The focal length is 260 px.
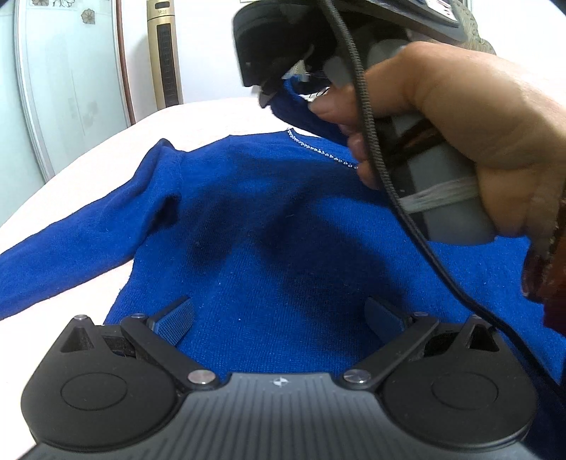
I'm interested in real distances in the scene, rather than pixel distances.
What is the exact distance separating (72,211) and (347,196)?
309mm

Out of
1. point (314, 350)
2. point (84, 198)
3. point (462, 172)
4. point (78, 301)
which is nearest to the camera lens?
point (462, 172)

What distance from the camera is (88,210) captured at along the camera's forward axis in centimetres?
23.7

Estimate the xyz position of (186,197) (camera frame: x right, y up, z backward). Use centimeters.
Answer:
(-9.2, 3.7, -24.9)

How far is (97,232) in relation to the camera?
0.21 m

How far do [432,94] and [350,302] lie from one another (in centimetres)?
12.0

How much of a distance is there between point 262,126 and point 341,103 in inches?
15.03

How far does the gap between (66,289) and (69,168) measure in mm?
338

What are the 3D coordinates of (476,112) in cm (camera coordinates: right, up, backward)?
(5.6, 3.5, -5.5)

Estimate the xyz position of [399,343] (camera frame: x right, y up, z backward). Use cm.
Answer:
(3.9, -3.5, -7.5)

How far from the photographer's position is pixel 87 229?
0.21m

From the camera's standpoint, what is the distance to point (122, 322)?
0.274 feet

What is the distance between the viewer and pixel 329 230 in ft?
0.66

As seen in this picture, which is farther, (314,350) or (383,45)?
(314,350)

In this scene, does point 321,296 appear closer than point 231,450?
No

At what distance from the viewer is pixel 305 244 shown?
19.0 centimetres

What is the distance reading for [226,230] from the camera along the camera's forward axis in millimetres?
201

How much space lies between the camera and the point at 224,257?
6.99 inches

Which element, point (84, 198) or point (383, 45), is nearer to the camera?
point (383, 45)

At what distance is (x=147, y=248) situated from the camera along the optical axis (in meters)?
0.19

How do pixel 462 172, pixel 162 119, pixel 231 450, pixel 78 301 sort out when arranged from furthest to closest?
1. pixel 162 119
2. pixel 78 301
3. pixel 462 172
4. pixel 231 450

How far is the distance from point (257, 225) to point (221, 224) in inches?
1.19

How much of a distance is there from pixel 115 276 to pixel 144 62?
59.71 inches
